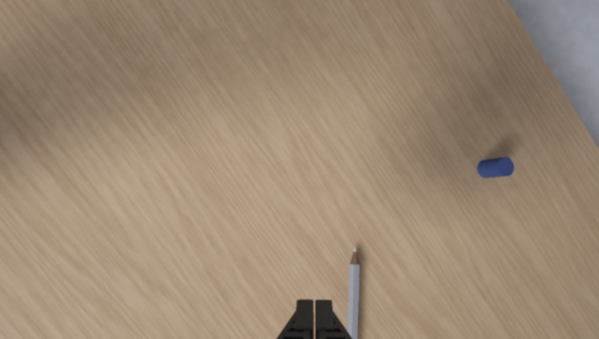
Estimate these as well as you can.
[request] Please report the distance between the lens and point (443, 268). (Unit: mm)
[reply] 301 mm
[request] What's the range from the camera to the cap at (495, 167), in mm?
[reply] 299 mm
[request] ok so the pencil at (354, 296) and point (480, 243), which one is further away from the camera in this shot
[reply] point (480, 243)
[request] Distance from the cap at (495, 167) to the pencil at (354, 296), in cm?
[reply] 16.5 cm
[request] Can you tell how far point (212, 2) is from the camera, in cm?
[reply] 27.1 cm
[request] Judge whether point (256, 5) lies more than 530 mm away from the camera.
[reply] nope
